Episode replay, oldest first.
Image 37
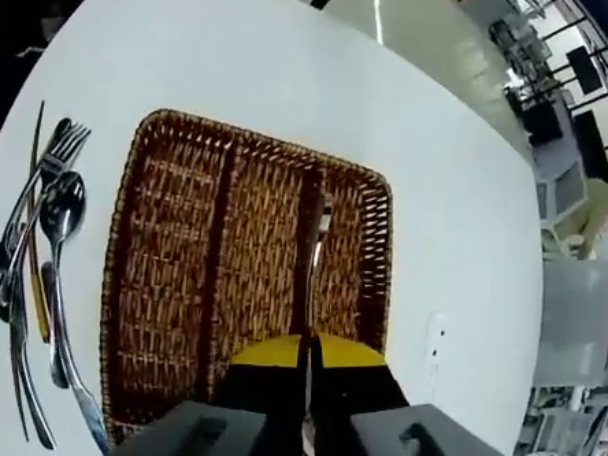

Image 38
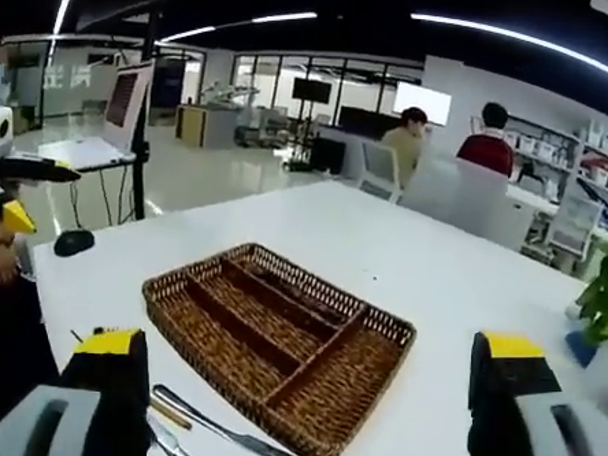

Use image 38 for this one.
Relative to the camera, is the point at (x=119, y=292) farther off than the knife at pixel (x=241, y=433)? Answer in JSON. {"estimate": true}
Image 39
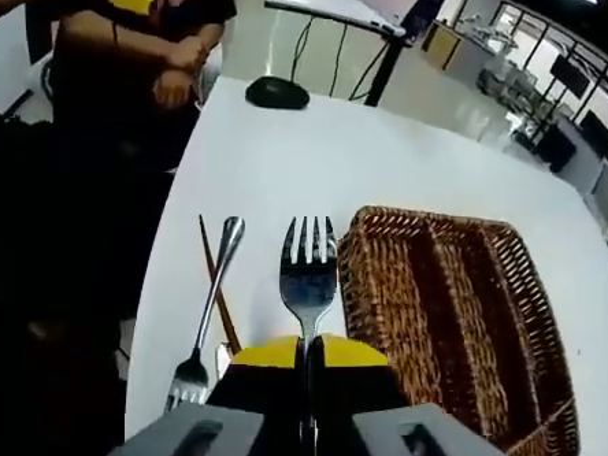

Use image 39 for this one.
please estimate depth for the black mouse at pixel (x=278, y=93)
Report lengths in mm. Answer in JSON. {"estimate_mm": 404}
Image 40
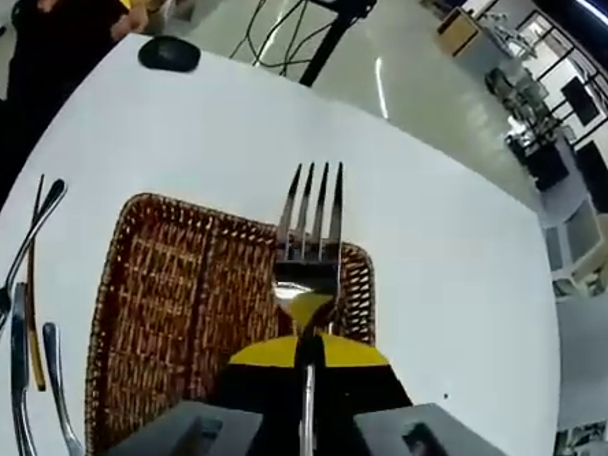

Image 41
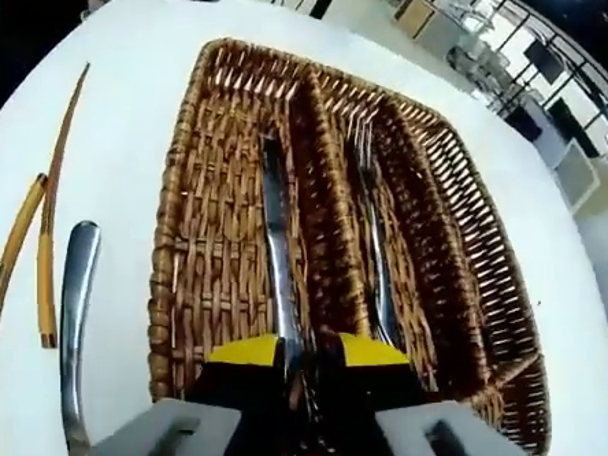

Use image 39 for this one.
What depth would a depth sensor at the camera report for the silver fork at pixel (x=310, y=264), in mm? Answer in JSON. {"estimate_mm": 131}
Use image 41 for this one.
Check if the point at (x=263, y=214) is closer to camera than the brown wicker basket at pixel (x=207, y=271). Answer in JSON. {"estimate": false}
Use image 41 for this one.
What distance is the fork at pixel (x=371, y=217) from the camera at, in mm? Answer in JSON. {"estimate_mm": 217}
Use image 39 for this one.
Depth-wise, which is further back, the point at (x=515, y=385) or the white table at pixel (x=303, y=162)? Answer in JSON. {"estimate": "white table at pixel (x=303, y=162)"}
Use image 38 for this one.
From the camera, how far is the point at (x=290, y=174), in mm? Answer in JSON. {"estimate_mm": 3991}
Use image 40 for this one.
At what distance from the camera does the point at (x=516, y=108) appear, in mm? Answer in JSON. {"estimate_mm": 3344}
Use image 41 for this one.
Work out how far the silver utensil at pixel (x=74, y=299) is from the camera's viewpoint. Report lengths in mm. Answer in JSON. {"estimate_mm": 112}
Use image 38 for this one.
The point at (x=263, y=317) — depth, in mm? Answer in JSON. {"estimate_mm": 443}
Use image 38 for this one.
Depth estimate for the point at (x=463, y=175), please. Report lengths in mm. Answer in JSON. {"estimate_mm": 1081}
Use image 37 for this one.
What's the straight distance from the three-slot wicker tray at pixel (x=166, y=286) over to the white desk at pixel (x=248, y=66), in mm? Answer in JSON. {"estimate_mm": 257}
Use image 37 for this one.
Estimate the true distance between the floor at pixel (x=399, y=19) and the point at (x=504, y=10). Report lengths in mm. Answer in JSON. {"estimate_mm": 2670}
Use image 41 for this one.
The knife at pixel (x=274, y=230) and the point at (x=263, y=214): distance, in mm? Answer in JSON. {"estimate_mm": 13}
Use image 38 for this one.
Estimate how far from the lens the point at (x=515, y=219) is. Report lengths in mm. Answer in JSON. {"estimate_mm": 2140}
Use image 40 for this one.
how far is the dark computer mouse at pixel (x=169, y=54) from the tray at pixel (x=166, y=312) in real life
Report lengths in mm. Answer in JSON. {"estimate_mm": 357}
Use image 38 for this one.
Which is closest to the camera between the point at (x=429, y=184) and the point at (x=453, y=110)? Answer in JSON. {"estimate": "point at (x=429, y=184)"}
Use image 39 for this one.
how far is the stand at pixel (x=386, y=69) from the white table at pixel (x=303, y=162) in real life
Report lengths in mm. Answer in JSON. {"estimate_mm": 472}
